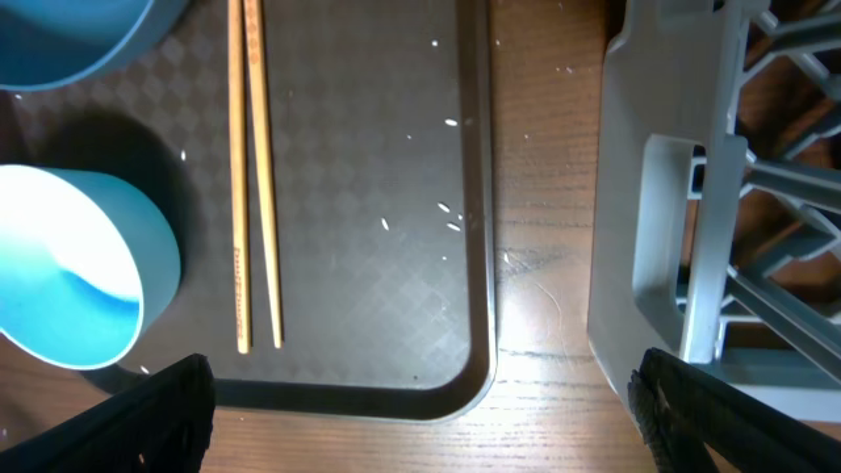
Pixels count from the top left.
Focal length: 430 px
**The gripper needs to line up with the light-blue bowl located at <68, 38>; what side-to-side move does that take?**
Left by 19.0 centimetres

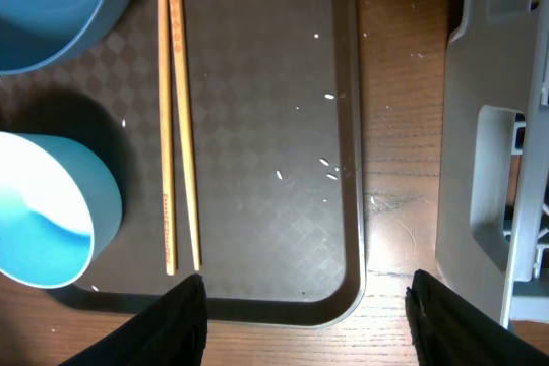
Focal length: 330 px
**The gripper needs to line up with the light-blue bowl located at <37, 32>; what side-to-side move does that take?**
Left by 18.9 centimetres

